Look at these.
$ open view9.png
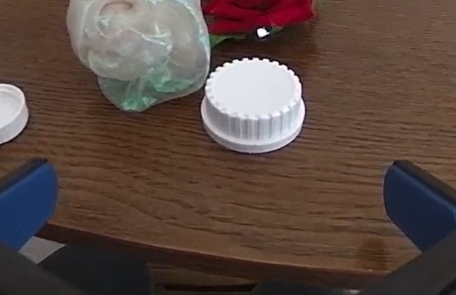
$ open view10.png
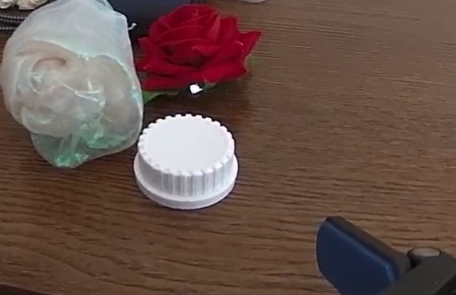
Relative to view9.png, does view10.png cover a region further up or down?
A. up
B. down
A. up
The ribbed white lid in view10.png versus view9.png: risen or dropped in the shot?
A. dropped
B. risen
A. dropped
